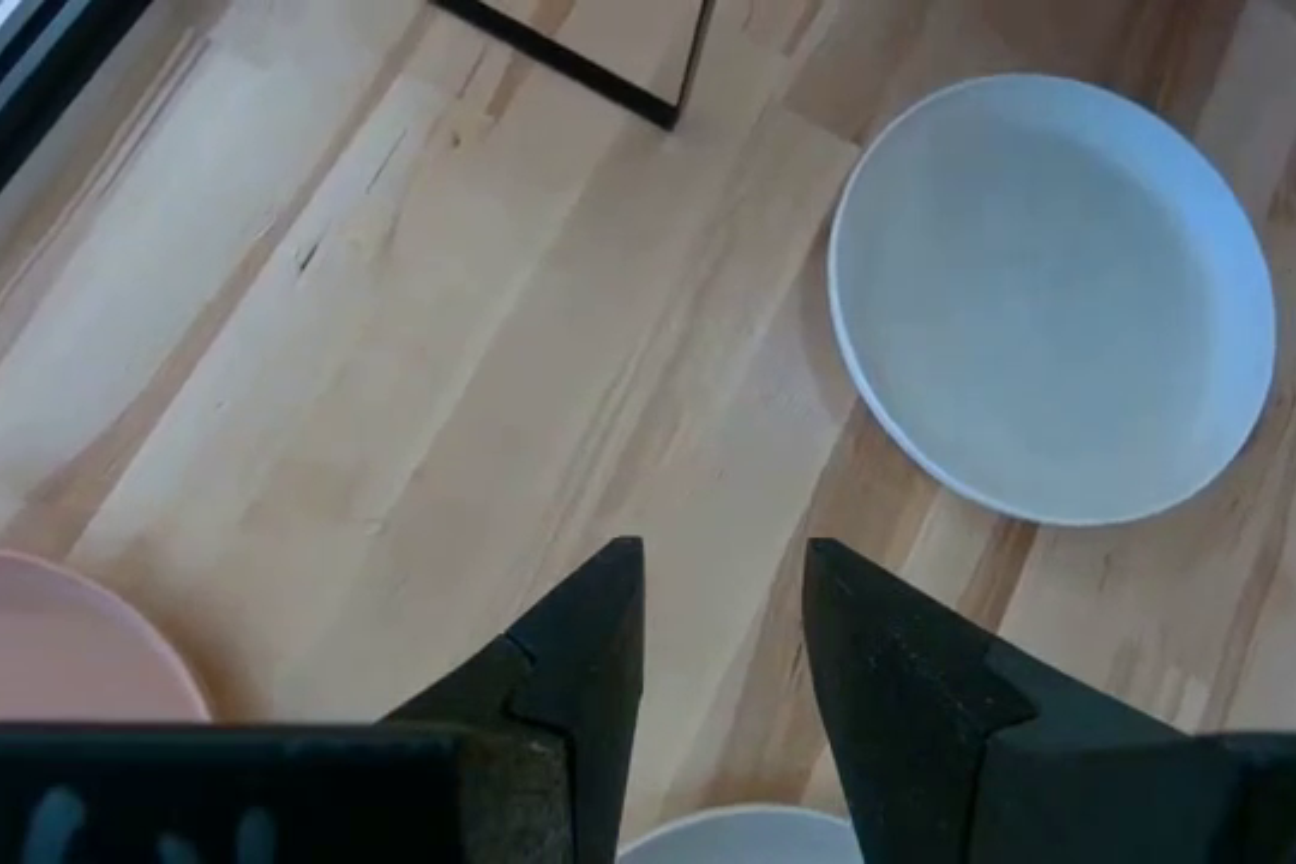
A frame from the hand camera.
Tell me how wide the white plate @ (1050,277) is.
Answer: About 7.4 inches
Checking: how far is the pink plate @ (20,644) from my camera right now?
Answer: About 10.2 inches
camera to the white plate @ (1050,277) distance pls
Answer: About 12.9 inches
